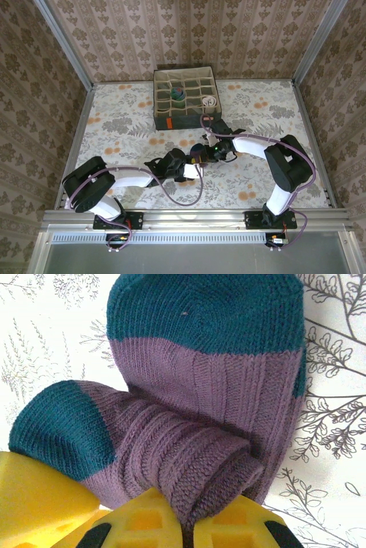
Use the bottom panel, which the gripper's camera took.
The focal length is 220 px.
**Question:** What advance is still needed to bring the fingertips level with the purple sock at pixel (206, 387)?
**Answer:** 1.0 cm

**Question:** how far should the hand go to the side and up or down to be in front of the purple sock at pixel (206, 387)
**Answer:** right: 0.7 cm, up: 4.4 cm

